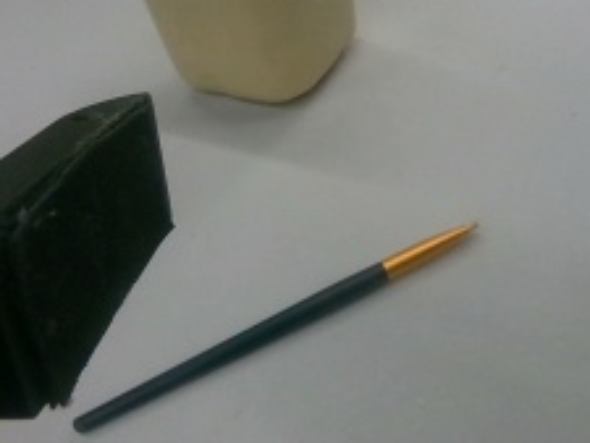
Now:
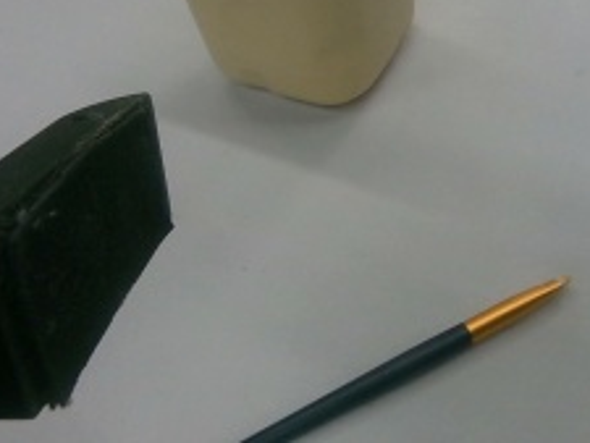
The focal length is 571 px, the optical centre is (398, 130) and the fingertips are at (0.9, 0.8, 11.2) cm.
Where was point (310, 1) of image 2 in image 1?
[252, 3]
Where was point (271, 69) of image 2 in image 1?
[223, 71]
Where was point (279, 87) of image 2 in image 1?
[233, 90]
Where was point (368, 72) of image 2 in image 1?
[311, 71]
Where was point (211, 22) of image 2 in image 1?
[171, 31]
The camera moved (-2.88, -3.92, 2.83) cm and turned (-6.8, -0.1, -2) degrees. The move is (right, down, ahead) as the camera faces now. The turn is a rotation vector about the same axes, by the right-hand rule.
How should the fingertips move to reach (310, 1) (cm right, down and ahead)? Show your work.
Same point in image 1: (252, 3)
Lens distortion: small
With the camera's turn undone = (252, 3) rotated by (6.8, 0.1, 2) degrees = (254, -76)
Disparity in y = -76 - 1 = -77 px
Pixels from centre = -76 - 130 = -206 px
Depth = (focal length × move down - pixels from centre × move ahead) / disparity = (571 × (-3.92) - (-206) × 2.83) / (-77) = (-2238.32 - (-582.98)) / (-77) = -1655.34 / (-77) = 21.5 cm
Right of the camera = (x - centre x) × depth / focal length = (310 - 398) × 21.5 / 571 = -3.3 cm
Down from the camera = (y - centre y) × depth / focal length = (1 - 130) × 21.5 / 571 = -4.9 cm
Offset = (right, down, depth) - fingertips = (-3.3, -4.9, 21.5) - (0.9, 0.8, 11.2) = (-4.2, -5.7, 10.3) cm
Would closing now pinch that exact spot? no
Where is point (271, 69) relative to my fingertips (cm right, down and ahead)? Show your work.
Same point in image 1: (223, 71)
Lens distortion: small
With the camera's turn undone = (223, 71) rotated by (6.8, 0.1, 2) degrees = (224, -5)
Disparity in y = -5 - 69 = -74 px
Pixels from centre = -5 - 130 = -135 px
Depth = (focal length × move down - pixels from centre × move ahead) / disparity = (571 × (-3.92) - (-135) × 2.83) / (-74) = (-2238.32 - (-382.05)) / (-74) = -1856.27 / (-74) = 25.1 cm
Right of the camera = (x - centre x) × depth / focal length = (271 - 398) × 25.1 / 571 = -5.6 cm
Down from the camera = (y - centre y) × depth / focal length = (69 - 130) × 25.1 / 571 = -2.7 cm
Offset = (right, down, depth) - fingertips = (-5.6, -2.7, 25.1) - (0.9, 0.8, 11.2) = (-6.5, -3.5, 13.9) cm
Would closing now pinch that exact spot? no
